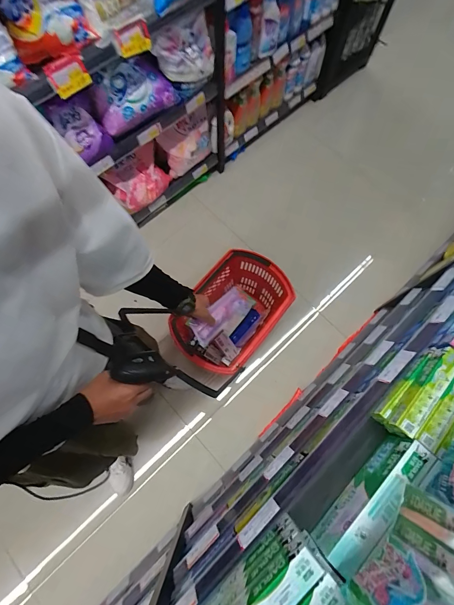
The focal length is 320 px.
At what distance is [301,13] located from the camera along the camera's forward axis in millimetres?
1352

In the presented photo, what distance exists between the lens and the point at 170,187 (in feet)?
5.187

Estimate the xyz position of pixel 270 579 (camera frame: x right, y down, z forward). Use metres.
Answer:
(0.061, 0.387, 0.440)

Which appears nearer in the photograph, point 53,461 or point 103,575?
point 53,461

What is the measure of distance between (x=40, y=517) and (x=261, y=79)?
214.2cm

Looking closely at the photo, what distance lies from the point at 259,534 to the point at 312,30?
1890mm

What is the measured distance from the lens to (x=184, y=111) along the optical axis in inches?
48.59

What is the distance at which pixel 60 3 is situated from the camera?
0.785 metres

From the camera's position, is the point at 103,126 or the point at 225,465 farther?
the point at 225,465

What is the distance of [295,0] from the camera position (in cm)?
128.6

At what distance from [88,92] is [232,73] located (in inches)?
22.95

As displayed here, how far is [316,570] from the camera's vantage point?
434 mm

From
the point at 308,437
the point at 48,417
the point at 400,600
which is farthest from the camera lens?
the point at 308,437

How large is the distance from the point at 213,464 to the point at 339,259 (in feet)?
4.859

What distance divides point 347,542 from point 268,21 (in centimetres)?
173.1

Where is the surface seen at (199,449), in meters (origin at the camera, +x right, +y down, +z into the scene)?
(-0.119, 0.635, 1.364)

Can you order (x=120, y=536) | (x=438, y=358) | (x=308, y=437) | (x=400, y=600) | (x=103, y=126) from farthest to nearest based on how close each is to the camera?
(x=120, y=536) > (x=103, y=126) > (x=308, y=437) > (x=438, y=358) > (x=400, y=600)

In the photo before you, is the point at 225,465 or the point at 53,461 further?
the point at 225,465

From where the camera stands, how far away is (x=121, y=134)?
1130 mm

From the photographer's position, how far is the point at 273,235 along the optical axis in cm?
212.3

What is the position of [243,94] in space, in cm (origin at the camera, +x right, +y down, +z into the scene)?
(7.6, -96.0, 145.3)

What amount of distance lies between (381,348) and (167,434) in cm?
89.7

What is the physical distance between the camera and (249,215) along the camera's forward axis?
2.043 metres
